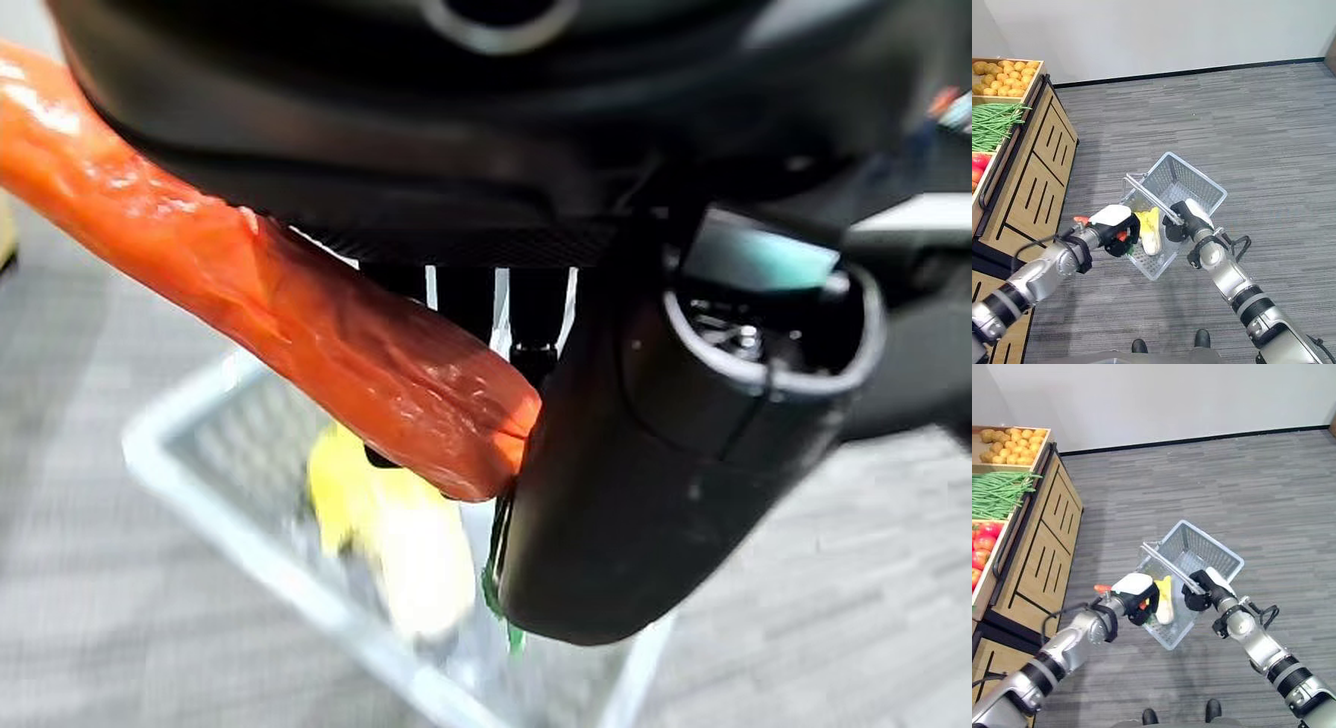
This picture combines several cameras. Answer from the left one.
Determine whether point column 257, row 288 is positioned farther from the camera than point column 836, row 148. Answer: yep
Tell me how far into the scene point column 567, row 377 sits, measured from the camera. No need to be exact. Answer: 0.06 m
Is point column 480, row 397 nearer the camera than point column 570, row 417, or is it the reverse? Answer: point column 570, row 417
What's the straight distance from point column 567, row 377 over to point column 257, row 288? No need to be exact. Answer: 0.06 m
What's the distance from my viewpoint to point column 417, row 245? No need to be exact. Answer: 0.07 m
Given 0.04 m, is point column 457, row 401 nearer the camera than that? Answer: nope
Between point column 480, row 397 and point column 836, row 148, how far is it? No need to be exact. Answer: 0.06 m
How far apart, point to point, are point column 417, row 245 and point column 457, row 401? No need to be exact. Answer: 0.03 m
